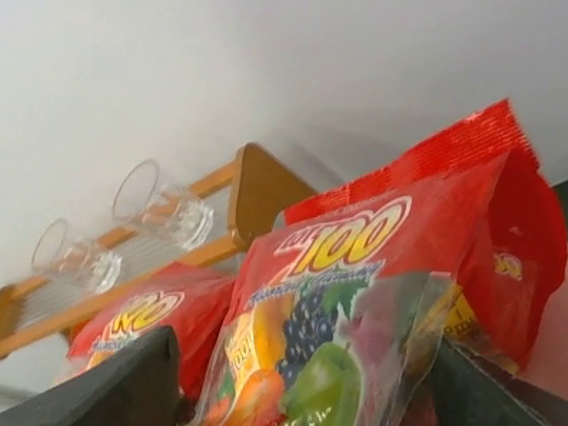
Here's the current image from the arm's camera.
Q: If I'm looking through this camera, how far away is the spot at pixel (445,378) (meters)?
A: ~0.118 meters
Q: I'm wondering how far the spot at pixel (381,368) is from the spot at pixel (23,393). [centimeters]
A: ~117.6 centimeters
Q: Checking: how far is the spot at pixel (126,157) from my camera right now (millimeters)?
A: ~597 millimeters
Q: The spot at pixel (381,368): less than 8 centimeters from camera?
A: No
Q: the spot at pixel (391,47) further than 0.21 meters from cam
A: Yes
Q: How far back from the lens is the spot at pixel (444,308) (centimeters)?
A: ~13.8 centimeters
